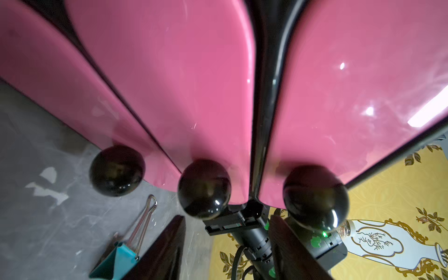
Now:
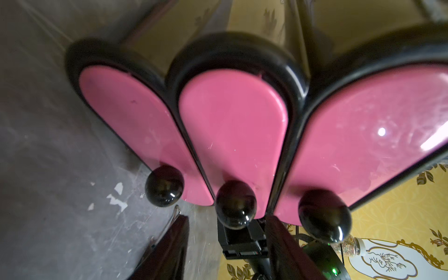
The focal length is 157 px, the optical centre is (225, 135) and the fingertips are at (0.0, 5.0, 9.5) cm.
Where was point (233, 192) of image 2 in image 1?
[199, 174]
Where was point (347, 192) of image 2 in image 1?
[343, 167]
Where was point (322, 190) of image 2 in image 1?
[312, 165]
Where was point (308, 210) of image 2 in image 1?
[295, 192]
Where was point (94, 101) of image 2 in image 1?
out of view
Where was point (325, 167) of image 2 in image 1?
[314, 134]
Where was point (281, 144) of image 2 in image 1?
[252, 98]
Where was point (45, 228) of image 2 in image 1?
out of view
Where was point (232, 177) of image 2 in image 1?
[201, 155]
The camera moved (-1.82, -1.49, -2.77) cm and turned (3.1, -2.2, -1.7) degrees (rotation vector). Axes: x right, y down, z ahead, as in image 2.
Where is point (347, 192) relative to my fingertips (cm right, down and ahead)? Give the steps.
In image 1: (343, 167)
Lens distortion: small, but non-square pixels can throw off triangulation
Depth ≈ 9.8 cm
Right of the camera ≈ 7.7 cm
Down from the camera ≈ 3.4 cm
Offset = (right, down, depth) - fingertips = (7.7, 3.4, 9.8) - (0.0, 5.0, 9.5) = (7.7, -1.6, 0.3) cm
If I closed now, would that point be between the fingertips? no
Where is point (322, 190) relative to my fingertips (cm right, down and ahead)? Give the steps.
In image 1: (312, 165)
Lens distortion: small, but non-square pixels can throw off triangulation
Depth ≈ 10.0 cm
Right of the camera ≈ 6.2 cm
Down from the camera ≈ 3.2 cm
Offset = (right, down, depth) - fingertips = (6.2, 3.2, 10.0) - (0.0, 5.0, 9.5) = (6.2, -1.8, 0.5) cm
If I closed now, would that point be between the fingertips? no
